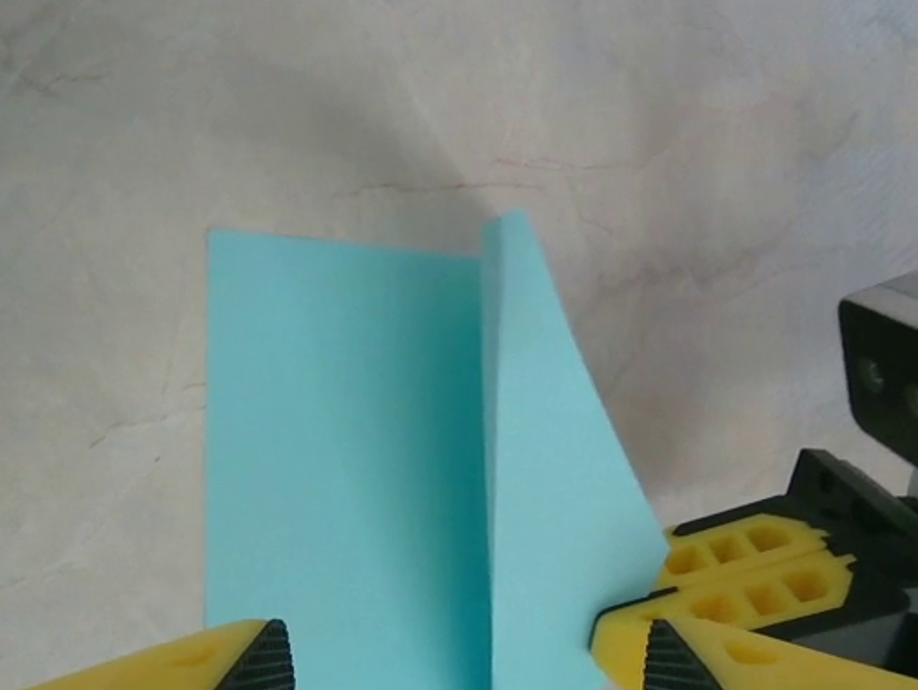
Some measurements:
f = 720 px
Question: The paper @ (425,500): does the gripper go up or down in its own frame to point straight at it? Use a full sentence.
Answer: In the gripper frame, the vertical direction toward the paper @ (425,500) is down.

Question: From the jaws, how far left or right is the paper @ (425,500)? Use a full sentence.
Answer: The TCP must translate sideways to align with the paper @ (425,500), by 0.010 meters to the left.

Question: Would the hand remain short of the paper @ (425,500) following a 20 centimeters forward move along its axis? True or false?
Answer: False

